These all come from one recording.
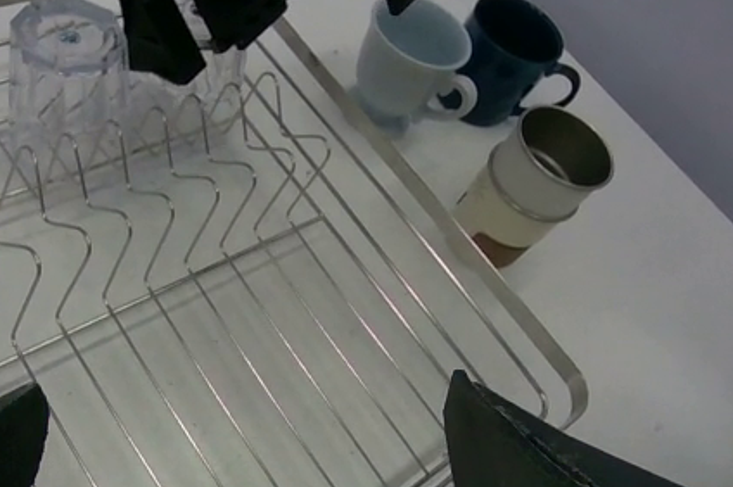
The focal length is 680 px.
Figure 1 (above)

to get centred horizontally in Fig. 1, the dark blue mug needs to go left.
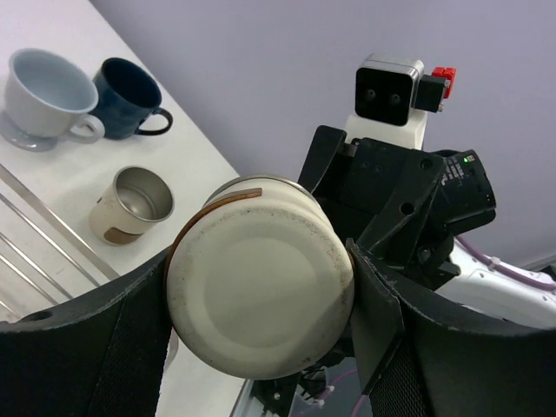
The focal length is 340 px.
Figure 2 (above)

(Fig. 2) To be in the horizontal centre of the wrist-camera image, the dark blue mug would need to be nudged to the right.
